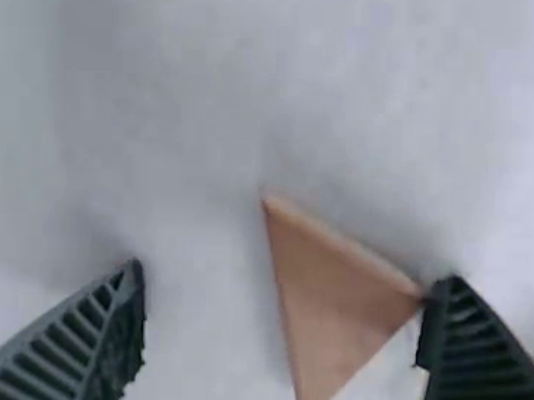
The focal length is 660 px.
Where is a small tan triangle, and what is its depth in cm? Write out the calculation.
Position in the image: (337, 304)
Opposite edges: (279, 312), (420, 288)
Size in the image = sqrt((420 - 279)**2 + (312 - 288)**2) = 143 px
True size ~ 2.4 cm
Distance = focal length * true size / size in the image = 660 * 2.4 / 143 = 11.1 cm
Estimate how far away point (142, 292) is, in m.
0.114
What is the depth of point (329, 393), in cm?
12.0
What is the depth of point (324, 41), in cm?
9.6
